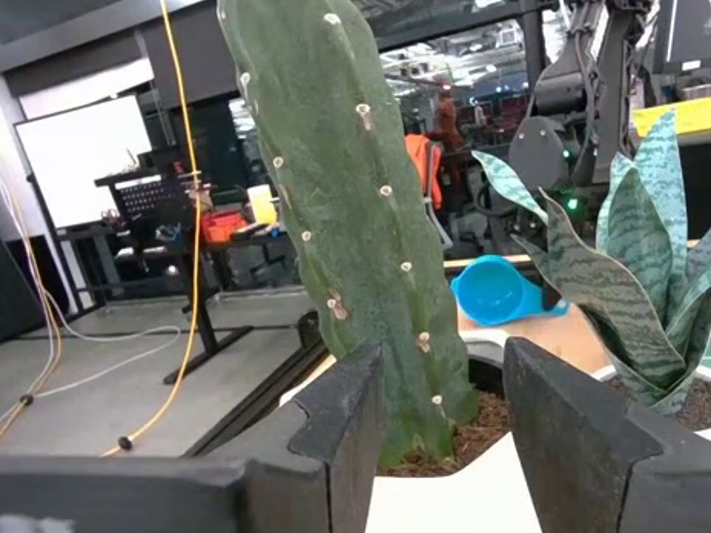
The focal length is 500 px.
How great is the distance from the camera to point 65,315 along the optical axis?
3854mm

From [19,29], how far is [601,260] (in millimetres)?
4178

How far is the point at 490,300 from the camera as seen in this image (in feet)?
2.09

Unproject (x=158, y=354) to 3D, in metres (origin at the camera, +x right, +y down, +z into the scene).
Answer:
(-1.200, 0.538, 3.150)

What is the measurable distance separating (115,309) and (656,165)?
443.7cm

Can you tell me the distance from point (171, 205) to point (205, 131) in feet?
3.85

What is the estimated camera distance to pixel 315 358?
0.61m

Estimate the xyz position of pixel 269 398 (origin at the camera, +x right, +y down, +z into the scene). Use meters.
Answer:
(-0.091, 0.141, 0.539)

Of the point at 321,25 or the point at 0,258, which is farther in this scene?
the point at 0,258

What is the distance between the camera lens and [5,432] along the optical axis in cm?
254.0

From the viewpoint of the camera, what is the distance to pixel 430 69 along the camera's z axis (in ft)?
10.57

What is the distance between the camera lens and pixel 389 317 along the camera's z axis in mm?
204

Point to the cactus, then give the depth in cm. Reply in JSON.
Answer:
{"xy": [332, 205], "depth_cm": 19.3}

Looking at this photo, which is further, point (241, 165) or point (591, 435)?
point (241, 165)

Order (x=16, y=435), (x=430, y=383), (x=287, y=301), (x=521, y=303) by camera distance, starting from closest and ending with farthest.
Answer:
(x=430, y=383), (x=521, y=303), (x=16, y=435), (x=287, y=301)

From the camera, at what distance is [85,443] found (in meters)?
2.26

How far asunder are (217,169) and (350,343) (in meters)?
3.36

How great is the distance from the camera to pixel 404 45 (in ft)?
10.64
